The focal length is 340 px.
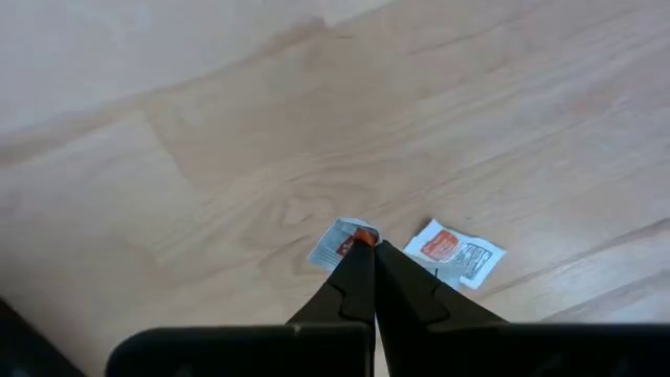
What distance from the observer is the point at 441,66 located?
163 millimetres

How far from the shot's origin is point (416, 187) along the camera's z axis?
18.7 centimetres

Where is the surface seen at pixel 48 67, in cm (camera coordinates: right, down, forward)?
(-12.1, -5.2, 14.1)

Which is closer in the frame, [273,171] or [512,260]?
[273,171]

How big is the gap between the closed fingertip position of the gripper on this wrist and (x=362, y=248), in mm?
14

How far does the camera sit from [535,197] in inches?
7.90

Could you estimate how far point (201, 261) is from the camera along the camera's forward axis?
18.7cm

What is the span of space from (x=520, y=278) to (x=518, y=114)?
112 mm

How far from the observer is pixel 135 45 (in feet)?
0.466

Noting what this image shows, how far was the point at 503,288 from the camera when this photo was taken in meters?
0.226

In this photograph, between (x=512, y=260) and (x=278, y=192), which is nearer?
(x=278, y=192)

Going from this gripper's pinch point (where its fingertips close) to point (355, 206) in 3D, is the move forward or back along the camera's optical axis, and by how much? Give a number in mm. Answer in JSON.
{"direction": "forward", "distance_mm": 77}

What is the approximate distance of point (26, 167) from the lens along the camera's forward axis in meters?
0.155

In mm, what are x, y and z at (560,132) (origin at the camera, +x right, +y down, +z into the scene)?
(123, -33, 186)

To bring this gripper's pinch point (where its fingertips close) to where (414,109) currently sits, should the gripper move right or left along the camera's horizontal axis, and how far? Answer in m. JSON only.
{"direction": "right", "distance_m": 0.028}

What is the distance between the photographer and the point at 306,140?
0.553 ft

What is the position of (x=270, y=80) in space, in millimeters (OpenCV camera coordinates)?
(-31, -51, 155)

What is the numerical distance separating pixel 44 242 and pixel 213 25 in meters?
0.139

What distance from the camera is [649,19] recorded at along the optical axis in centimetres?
16.8

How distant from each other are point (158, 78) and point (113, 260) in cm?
10.1

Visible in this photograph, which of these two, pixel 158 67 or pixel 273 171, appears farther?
pixel 273 171

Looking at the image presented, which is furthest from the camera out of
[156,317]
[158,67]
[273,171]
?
[156,317]

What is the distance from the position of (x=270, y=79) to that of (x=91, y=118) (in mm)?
82

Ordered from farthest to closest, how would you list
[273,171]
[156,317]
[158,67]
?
1. [156,317]
2. [273,171]
3. [158,67]

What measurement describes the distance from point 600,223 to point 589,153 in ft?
0.176

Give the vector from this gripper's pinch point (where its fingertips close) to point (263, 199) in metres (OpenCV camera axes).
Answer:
(-0.049, -0.015, 0.068)

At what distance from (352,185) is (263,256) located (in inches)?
2.52
